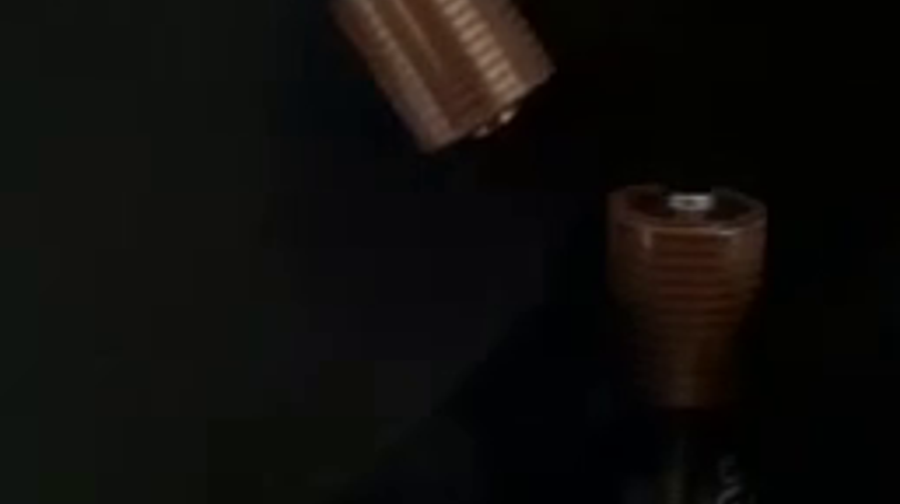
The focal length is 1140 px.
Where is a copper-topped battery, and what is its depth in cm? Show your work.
Pixel: (688, 239)
Endpoints: (688, 194), (688, 407)
Size in the image = 407 - 194 = 213 px
Actual size ≈ 1.8 cm
Depth = focal length * actual size / size in the image = 1140 * 1.8 / 213 = 9.6 cm
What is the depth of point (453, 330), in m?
0.100
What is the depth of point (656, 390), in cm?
9.4
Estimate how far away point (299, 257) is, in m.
0.100
